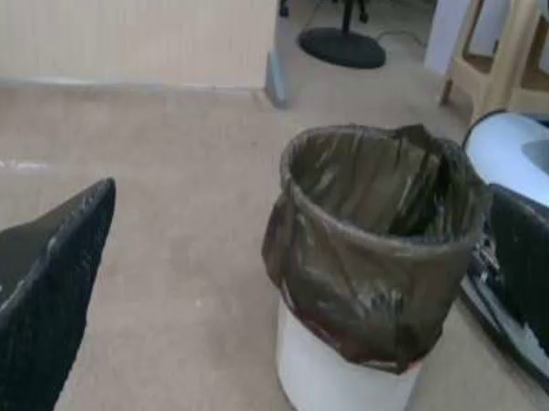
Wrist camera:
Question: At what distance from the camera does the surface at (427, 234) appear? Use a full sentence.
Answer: The distance between the lens and the surface at (427, 234) is 63cm.

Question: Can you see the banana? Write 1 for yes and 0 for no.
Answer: 0

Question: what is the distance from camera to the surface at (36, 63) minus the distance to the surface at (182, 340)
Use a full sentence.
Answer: From the viewpoint, the surface at (36, 63) is farther than the surface at (182, 340) by approximately 60cm.

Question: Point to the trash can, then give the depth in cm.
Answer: (367, 276), 47cm

